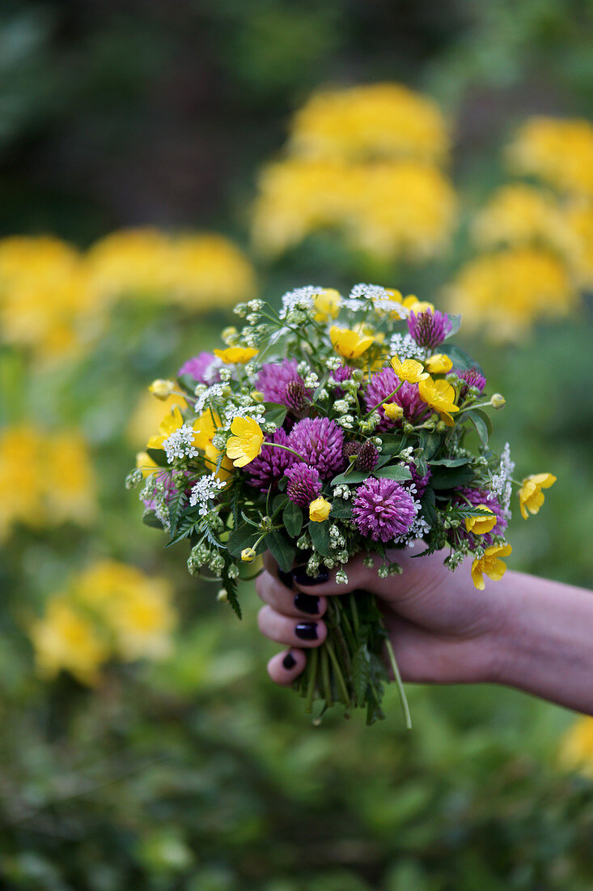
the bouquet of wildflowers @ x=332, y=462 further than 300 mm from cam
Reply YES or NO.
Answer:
YES
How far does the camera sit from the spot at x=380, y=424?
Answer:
around 48.6 cm
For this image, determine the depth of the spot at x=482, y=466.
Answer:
around 48.3 cm
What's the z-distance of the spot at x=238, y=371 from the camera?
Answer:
around 51.6 cm
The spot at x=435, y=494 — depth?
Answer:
around 49.2 cm
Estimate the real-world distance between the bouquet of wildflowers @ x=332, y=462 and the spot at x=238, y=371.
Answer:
around 6.9 cm
